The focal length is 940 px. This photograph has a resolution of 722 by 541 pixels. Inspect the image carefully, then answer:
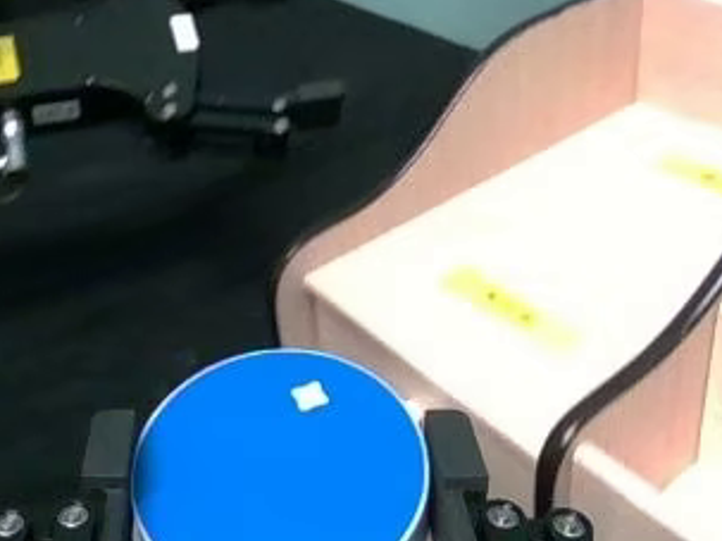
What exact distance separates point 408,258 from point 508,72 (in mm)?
79

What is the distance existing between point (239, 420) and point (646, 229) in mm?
211

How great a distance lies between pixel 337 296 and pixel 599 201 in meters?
0.103

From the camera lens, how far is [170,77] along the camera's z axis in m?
0.348

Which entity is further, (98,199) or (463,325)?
(98,199)

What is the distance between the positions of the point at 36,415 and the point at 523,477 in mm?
217

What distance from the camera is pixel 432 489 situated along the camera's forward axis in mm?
153

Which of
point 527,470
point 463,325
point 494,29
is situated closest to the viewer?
point 527,470

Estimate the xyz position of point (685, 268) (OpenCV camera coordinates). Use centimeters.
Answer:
(10.0, -0.2, 31.1)

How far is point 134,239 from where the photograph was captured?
489 millimetres

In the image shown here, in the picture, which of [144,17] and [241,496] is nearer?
[241,496]

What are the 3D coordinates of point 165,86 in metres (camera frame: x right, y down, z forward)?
(-0.074, -0.069, 0.345)

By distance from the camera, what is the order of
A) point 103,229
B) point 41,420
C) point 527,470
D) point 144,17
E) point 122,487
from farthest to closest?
1. point 103,229
2. point 41,420
3. point 144,17
4. point 527,470
5. point 122,487

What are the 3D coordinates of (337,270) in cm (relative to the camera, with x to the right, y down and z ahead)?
(-0.9, 0.0, 31.9)

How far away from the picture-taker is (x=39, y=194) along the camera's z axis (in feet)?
1.752

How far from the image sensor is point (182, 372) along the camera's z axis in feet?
1.333

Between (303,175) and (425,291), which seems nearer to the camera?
(425,291)

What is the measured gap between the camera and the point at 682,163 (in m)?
0.359

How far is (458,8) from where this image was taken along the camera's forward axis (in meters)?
0.648

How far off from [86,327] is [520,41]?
0.771ft

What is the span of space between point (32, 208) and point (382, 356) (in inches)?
11.93

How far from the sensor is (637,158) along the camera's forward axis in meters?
0.364

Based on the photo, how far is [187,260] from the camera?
47.2 centimetres
